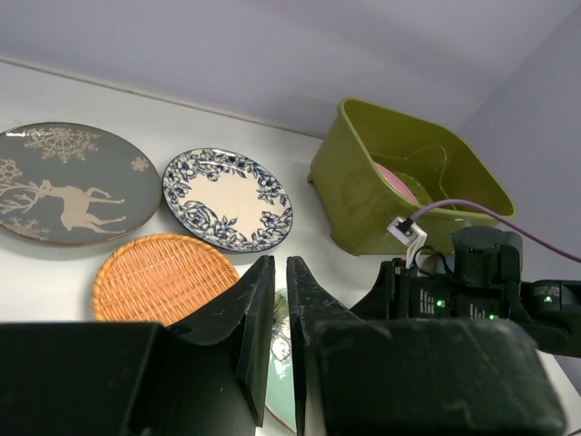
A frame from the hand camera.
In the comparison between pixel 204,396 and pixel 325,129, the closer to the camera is pixel 204,396.
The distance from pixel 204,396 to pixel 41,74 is 694 mm.
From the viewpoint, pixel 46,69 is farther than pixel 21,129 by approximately 120 mm.
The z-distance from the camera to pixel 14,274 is 372 mm.
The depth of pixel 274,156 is 719 mm.
